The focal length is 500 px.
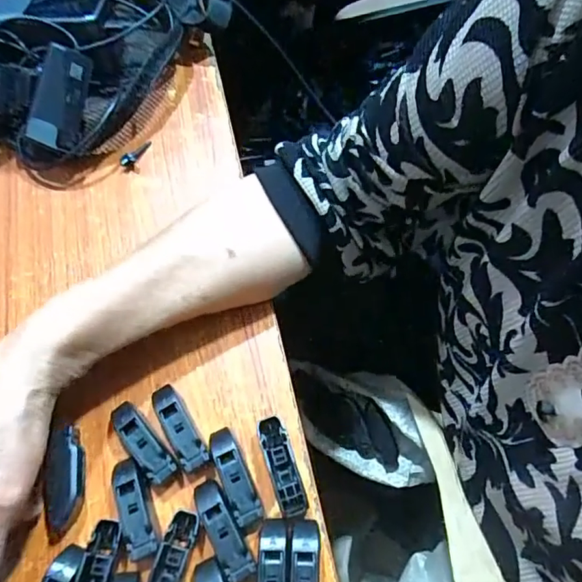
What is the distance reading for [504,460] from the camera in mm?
298

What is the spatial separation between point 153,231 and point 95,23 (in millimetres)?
170

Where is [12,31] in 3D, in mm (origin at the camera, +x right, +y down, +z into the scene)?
(-206, -192, 376)

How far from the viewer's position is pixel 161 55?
0.399 metres

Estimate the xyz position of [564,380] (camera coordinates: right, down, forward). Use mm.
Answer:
(136, 44, 246)

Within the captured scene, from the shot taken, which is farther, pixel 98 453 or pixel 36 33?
pixel 36 33

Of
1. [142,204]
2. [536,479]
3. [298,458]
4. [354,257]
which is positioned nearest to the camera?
[536,479]

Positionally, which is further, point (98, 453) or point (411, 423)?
point (411, 423)

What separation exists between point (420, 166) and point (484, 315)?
3.70 inches

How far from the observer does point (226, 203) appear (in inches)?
13.29

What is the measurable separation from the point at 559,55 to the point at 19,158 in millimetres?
385

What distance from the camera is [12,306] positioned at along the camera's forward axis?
360 mm

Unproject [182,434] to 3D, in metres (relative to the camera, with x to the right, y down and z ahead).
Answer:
(-0.065, 0.085, 0.307)

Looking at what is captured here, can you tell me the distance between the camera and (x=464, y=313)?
0.300 m

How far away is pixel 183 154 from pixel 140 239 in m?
0.079

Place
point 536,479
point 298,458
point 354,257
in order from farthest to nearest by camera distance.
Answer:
point 354,257
point 298,458
point 536,479

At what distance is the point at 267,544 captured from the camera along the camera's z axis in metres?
0.287

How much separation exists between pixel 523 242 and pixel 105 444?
0.885 ft

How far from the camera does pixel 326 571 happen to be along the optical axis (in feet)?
0.947

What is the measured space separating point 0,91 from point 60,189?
0.078 meters

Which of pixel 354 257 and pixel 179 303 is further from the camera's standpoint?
pixel 354 257

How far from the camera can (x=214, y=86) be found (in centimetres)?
43.1

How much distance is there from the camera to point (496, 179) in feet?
0.785
